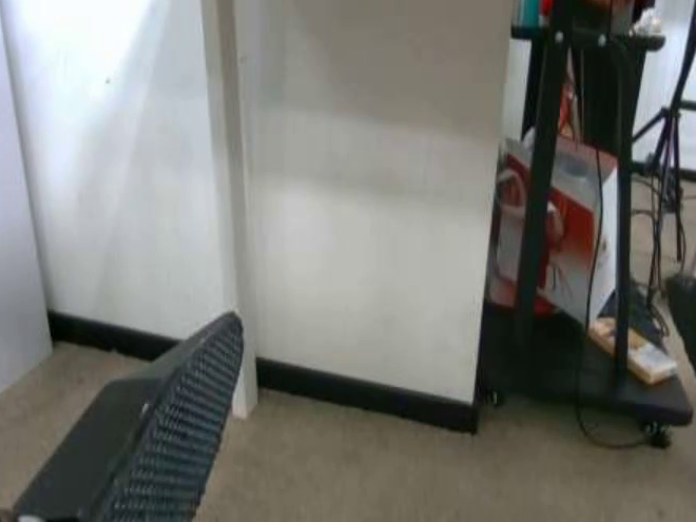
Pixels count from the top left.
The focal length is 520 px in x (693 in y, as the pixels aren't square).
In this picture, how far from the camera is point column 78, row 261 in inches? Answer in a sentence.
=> The camera sees point column 78, row 261 at a depth of 42.4 inches.
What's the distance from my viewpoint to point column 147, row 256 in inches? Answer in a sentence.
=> The range from the camera to point column 147, row 256 is 40.7 inches.
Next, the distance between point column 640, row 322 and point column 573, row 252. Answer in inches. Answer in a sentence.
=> The direct distance between point column 640, row 322 and point column 573, row 252 works out to 10.7 inches.
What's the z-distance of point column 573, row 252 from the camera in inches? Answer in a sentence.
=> As far as I can tell, point column 573, row 252 is 38.8 inches from the camera.
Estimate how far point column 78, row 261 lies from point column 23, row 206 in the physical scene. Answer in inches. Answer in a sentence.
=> The distance of point column 23, row 206 from point column 78, row 261 is about 4.6 inches.
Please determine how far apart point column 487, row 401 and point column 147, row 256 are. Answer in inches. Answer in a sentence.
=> Between point column 487, row 401 and point column 147, row 256, the distance is 27.5 inches.
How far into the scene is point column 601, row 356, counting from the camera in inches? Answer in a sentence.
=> Point column 601, row 356 lies at roughly 39.7 inches from the camera.
